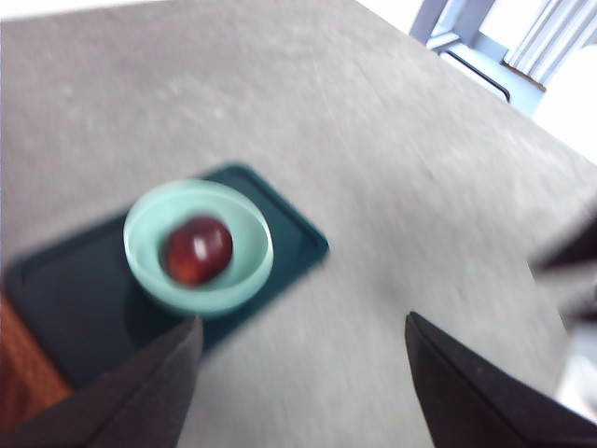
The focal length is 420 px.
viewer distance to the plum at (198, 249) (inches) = 13.8
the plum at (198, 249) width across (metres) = 0.063
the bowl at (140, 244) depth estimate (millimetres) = 369
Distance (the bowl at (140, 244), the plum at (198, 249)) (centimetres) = 5.7
